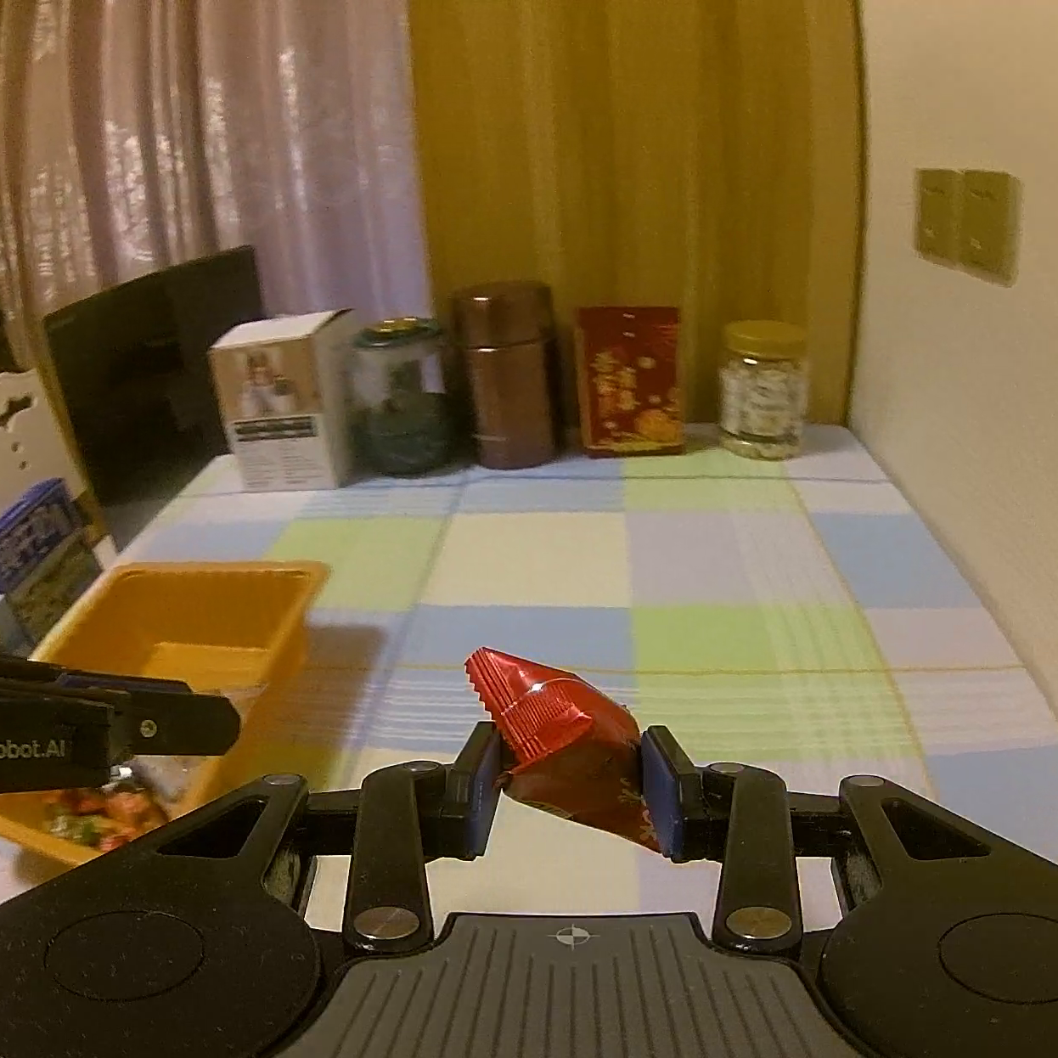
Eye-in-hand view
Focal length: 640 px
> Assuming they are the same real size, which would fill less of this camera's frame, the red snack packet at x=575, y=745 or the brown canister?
the brown canister
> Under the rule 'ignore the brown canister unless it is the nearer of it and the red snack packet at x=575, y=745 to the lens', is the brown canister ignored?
yes
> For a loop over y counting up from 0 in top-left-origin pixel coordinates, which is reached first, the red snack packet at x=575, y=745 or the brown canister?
the brown canister
